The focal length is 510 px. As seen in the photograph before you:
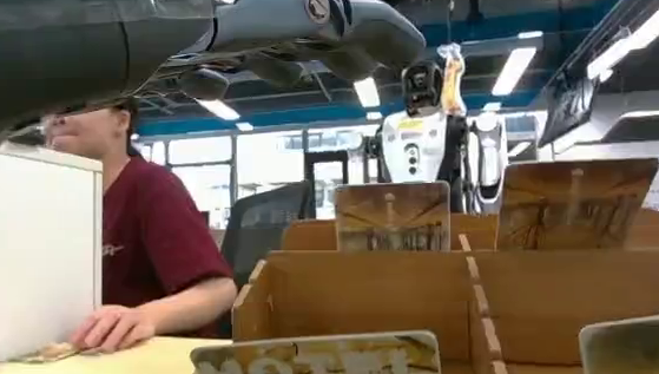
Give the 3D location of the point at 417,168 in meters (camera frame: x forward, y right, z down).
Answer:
(1.657, 0.280, -0.060)

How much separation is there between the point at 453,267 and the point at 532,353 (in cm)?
4.3

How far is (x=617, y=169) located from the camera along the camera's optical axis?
0.578 feet

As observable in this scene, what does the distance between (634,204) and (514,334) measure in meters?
0.064

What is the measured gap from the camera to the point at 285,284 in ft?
0.730

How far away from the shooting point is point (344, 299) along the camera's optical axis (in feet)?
0.714

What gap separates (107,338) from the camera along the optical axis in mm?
555

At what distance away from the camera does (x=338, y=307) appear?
0.715 ft

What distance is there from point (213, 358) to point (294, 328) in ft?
0.418

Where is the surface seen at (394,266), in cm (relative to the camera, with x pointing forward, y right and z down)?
(21.4, 2.7, 3.3)

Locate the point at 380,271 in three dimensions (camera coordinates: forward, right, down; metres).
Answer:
(0.215, 0.021, 0.036)

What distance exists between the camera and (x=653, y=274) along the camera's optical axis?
19.7 cm

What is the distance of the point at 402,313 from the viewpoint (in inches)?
8.40

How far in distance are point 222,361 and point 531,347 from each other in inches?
5.67

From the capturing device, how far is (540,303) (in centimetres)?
20.1

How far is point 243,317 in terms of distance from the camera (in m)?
0.192
